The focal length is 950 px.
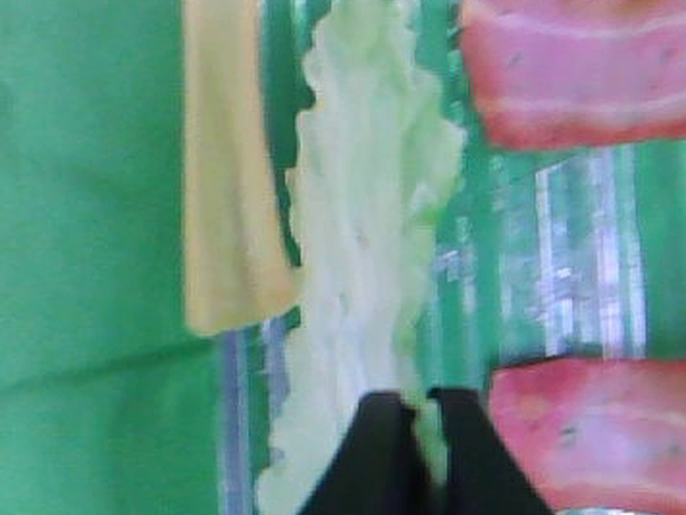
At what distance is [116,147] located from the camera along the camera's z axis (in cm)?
24.8

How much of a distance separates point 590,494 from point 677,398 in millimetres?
39

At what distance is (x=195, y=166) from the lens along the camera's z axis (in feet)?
0.60

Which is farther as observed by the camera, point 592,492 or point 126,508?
point 592,492

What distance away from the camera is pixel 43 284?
9.70 inches

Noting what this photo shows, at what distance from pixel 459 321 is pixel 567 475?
0.178ft

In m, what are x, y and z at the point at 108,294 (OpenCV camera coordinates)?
(-0.059, 0.009, 0.249)

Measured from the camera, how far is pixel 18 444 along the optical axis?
0.810ft

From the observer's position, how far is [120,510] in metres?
0.25

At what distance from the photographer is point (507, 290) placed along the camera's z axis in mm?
270

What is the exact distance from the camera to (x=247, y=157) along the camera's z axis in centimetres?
20.3

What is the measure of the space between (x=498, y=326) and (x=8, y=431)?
0.13 metres

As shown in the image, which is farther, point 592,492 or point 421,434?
point 592,492

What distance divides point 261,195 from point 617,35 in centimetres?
11.9

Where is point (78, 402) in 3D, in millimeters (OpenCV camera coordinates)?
(-66, 36, 249)

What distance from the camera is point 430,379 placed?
26.6 cm

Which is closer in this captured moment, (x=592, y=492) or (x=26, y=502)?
(x=26, y=502)

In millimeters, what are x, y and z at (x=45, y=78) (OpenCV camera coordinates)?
(-74, -45, 244)

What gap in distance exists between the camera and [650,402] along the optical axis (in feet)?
0.86

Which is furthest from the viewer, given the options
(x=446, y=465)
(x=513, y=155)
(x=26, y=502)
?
(x=513, y=155)

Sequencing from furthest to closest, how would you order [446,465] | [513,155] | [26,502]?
[513,155], [26,502], [446,465]
